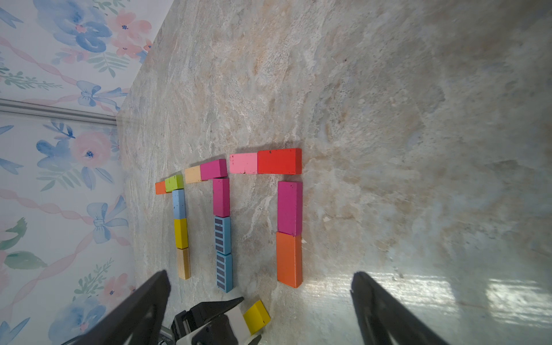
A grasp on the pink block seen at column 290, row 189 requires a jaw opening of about 32 mm.
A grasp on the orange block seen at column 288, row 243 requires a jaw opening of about 33 mm.
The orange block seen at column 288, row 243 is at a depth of 244 mm.
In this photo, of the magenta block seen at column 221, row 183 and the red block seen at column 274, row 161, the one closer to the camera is the red block.
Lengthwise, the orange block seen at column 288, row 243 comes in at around 61 mm.
